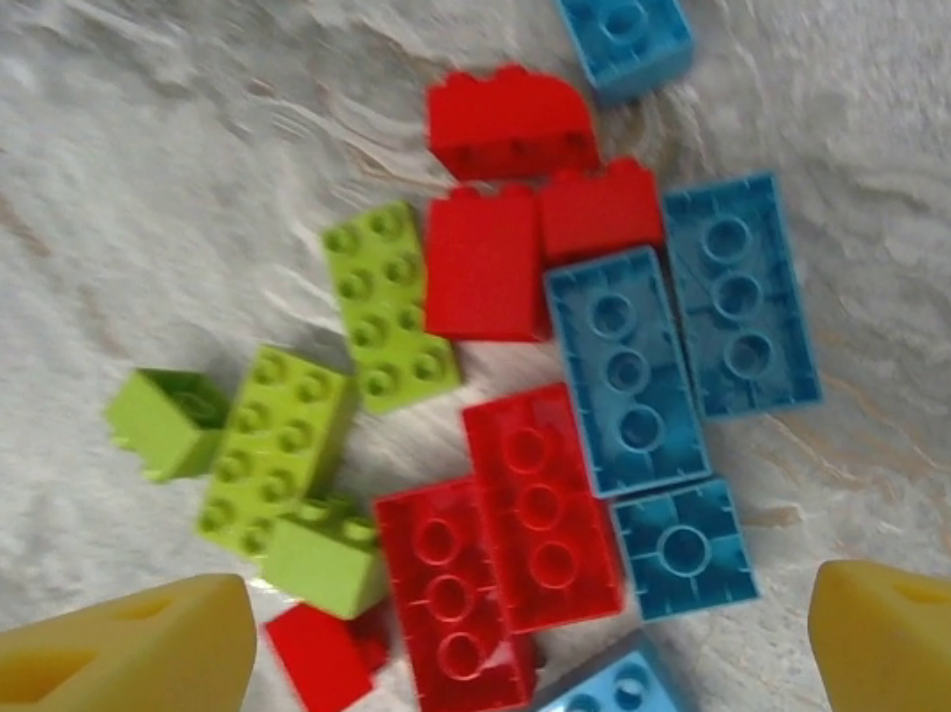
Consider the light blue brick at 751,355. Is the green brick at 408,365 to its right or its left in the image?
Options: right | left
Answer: left
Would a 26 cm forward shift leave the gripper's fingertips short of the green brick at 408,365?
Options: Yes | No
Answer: No
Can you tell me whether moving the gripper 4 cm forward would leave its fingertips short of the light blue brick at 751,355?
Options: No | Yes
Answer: Yes
